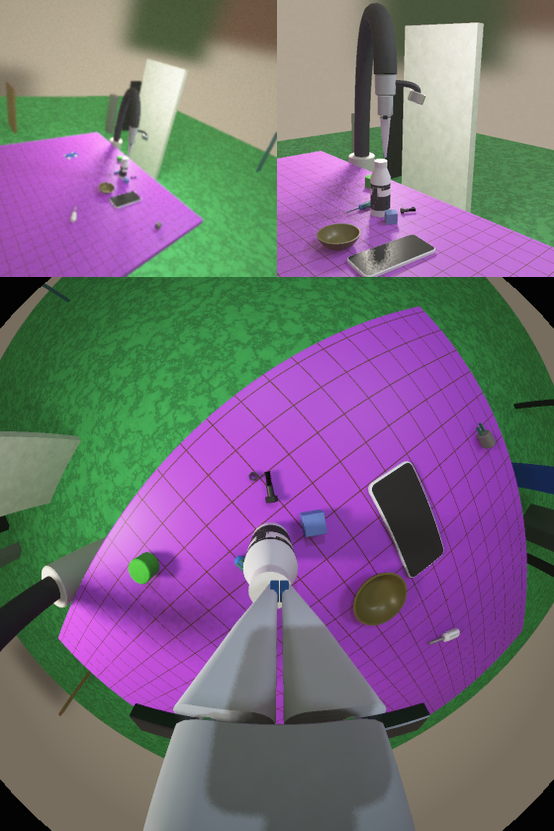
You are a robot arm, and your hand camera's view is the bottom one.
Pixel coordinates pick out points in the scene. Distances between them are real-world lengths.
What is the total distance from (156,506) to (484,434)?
1.633 ft

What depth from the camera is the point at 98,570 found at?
0.280 metres

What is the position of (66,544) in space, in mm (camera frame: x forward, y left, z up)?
(1198, 1681, 83)

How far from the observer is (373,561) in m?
0.285

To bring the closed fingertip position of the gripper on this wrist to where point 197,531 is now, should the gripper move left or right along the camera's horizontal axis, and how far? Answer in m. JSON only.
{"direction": "left", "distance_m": 0.101}

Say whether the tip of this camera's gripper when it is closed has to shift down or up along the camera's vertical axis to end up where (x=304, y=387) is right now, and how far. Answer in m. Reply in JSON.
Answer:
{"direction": "up", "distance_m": 0.217}

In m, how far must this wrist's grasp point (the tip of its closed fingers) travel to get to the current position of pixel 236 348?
1.417

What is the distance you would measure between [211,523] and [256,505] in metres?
0.059

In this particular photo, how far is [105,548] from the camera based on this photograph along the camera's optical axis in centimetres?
26.8

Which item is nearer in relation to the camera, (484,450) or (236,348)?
(484,450)

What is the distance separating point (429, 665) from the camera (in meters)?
0.371

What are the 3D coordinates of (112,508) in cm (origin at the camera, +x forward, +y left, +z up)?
(114.1, 105.6, 29.7)

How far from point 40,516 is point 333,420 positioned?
2295mm

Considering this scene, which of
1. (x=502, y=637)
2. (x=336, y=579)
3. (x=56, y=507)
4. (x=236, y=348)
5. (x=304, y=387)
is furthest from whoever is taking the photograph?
(x=56, y=507)

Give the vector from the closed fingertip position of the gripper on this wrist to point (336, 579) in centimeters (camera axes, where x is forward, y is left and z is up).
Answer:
(15.4, -7.9, -1.6)

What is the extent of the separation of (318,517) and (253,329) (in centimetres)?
141.4

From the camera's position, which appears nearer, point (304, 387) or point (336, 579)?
point (304, 387)

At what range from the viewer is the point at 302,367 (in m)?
0.201

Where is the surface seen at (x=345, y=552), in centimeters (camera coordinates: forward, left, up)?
(27.9, -8.9, 0.3)

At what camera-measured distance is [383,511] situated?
0.833 ft

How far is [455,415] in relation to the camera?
21.3cm

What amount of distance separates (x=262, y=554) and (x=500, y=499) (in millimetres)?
449

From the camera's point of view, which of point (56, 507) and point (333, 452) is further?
point (56, 507)

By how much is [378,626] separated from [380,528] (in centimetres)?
16.4

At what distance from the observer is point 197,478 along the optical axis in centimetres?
24.5

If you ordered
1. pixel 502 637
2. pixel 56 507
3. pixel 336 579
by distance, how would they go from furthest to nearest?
pixel 56 507
pixel 502 637
pixel 336 579

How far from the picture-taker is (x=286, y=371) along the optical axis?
0.669ft
